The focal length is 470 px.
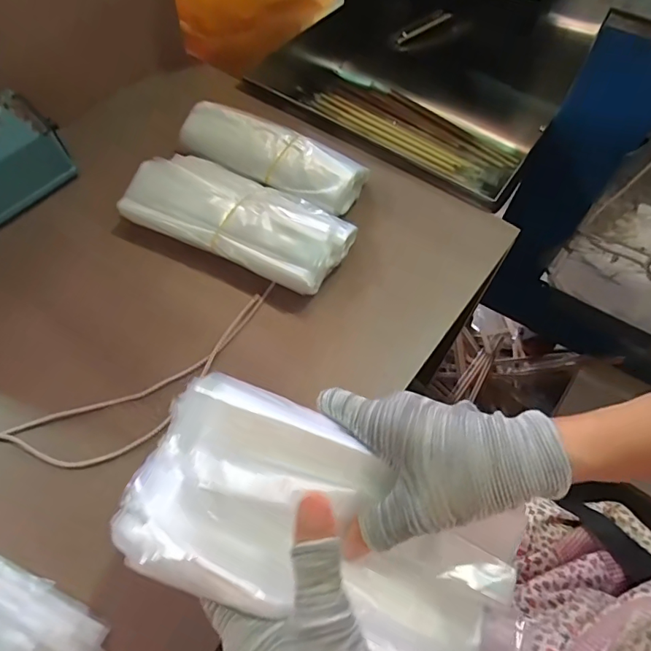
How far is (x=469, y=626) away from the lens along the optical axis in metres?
0.281

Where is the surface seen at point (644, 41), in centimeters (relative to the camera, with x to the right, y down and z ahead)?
(31.2, -27.8, 46.1)

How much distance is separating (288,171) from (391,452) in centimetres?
33.5

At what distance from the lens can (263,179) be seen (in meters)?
0.500

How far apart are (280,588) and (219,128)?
45.5 cm

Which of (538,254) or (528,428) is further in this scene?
(538,254)

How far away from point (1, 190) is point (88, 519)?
33.5cm

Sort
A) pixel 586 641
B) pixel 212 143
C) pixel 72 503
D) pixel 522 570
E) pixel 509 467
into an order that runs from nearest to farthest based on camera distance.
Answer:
pixel 509 467, pixel 586 641, pixel 72 503, pixel 522 570, pixel 212 143

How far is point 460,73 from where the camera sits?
743 millimetres

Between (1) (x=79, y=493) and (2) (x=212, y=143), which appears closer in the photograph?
(1) (x=79, y=493)

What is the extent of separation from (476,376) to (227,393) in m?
0.760

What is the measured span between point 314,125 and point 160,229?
24.2 cm

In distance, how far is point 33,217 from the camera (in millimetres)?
497

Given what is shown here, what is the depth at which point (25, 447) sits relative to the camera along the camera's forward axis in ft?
1.194

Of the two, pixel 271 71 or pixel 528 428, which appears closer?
pixel 528 428

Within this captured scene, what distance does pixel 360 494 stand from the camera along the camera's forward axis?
0.272 meters

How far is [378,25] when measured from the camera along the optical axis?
757mm

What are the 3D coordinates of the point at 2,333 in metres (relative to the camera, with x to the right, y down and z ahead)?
(-0.288, 0.007, 0.420)

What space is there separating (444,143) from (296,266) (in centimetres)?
39.9

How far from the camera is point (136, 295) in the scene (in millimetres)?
449

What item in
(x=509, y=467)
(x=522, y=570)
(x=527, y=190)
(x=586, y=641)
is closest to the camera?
(x=509, y=467)

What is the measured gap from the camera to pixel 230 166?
511mm

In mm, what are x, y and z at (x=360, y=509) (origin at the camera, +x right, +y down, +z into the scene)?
(20, 105, 270)
